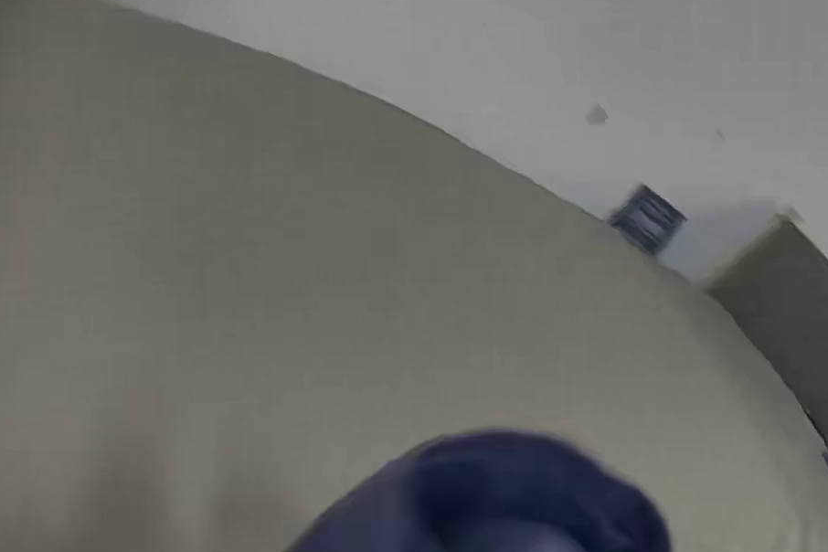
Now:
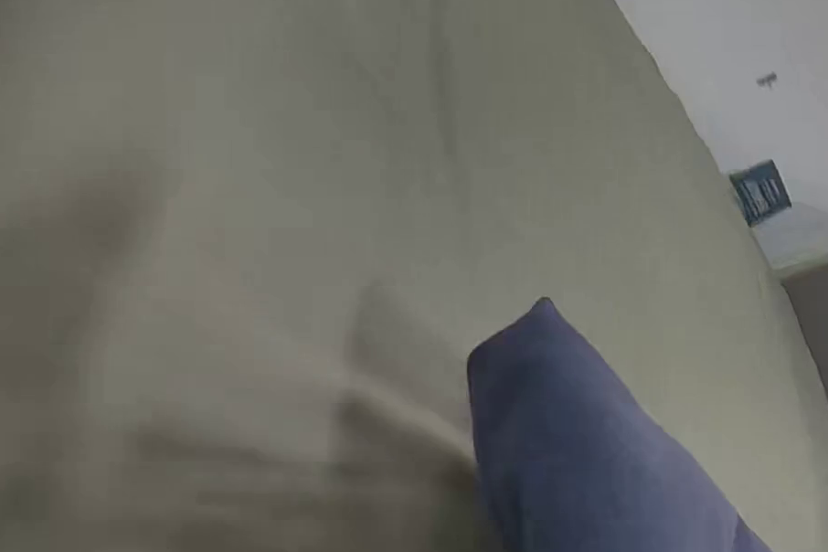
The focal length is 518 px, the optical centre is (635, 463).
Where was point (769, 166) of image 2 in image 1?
[644, 191]
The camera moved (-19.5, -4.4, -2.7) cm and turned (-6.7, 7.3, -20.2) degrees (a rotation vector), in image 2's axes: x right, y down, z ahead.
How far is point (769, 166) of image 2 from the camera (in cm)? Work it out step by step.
In image 1: (644, 191)
Lens distortion: too large to triangulate
Depth ≈ 108.4 cm
